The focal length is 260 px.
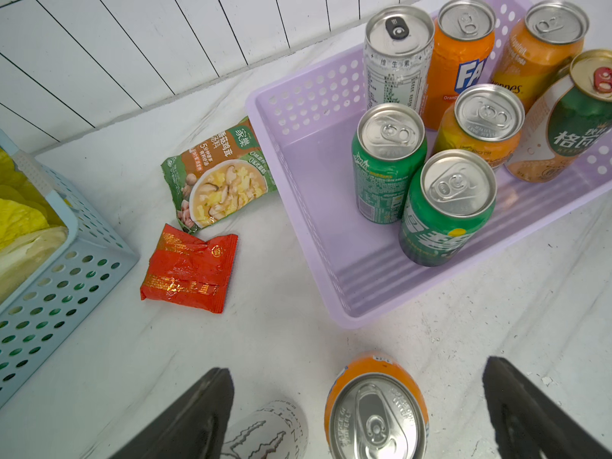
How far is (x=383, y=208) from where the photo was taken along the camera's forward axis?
0.812 ft

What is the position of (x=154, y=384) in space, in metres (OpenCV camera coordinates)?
(-0.153, 0.150, 0.289)

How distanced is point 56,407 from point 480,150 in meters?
0.470

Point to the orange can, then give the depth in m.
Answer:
[376,413], 0.142 m

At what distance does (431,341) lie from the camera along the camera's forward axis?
0.241m

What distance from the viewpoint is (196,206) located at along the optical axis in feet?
1.100

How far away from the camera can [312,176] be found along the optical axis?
1.057ft

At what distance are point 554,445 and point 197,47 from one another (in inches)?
20.46

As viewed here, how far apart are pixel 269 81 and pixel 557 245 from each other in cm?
42.0

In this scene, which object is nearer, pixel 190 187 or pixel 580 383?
pixel 580 383

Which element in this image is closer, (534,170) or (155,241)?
(534,170)

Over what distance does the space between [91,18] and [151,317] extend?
0.352 m

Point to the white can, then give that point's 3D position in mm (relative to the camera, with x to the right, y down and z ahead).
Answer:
(269,429), at (-24, 130, 184)

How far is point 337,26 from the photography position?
42.9cm

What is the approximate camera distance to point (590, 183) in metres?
0.243

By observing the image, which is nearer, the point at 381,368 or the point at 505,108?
the point at 381,368

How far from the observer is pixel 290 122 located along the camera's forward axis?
0.318 meters

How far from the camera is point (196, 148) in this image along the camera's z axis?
0.363m

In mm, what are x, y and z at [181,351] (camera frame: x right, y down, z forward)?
(-130, 121, 294)
